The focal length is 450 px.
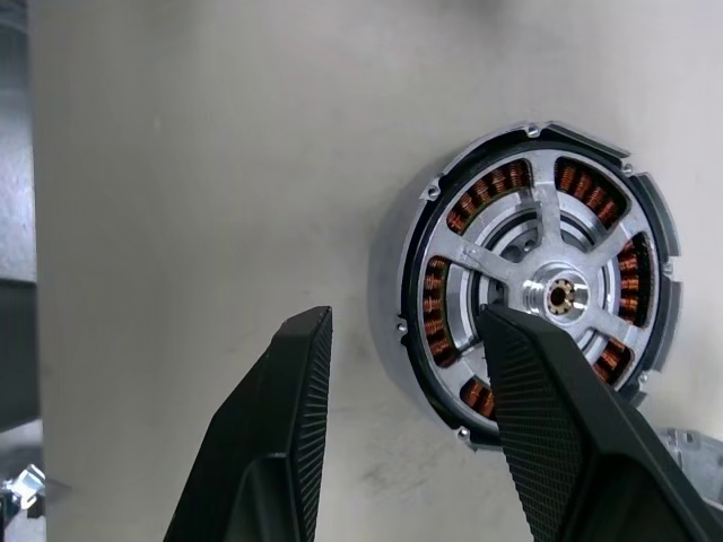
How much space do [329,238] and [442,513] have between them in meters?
0.094

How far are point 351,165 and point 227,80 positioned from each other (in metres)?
0.042

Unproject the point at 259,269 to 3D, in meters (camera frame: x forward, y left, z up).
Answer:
(0.127, 0.028, 0.001)

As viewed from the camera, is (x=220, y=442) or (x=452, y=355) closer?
(x=220, y=442)

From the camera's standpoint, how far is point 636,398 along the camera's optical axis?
149 mm

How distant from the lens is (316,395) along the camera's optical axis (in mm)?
77

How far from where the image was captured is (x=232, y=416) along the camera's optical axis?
0.065 metres

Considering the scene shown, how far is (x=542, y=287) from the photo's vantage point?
12.5cm

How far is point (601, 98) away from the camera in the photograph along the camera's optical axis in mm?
156

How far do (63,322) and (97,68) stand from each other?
0.222 feet

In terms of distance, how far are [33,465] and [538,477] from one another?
0.410 ft

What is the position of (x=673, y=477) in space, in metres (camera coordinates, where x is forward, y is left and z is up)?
(0.057, -0.041, -0.026)

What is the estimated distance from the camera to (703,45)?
0.551 feet

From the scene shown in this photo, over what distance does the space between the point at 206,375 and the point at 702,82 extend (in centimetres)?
20.7

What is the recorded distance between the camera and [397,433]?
138 millimetres

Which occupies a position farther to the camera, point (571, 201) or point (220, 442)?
point (571, 201)

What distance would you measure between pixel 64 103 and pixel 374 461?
0.434 ft

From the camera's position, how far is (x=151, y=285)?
0.392 feet

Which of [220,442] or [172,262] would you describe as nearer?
[220,442]

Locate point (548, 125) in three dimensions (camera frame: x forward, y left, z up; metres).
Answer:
(0.130, -0.057, 0.043)

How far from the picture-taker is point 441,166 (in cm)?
14.1
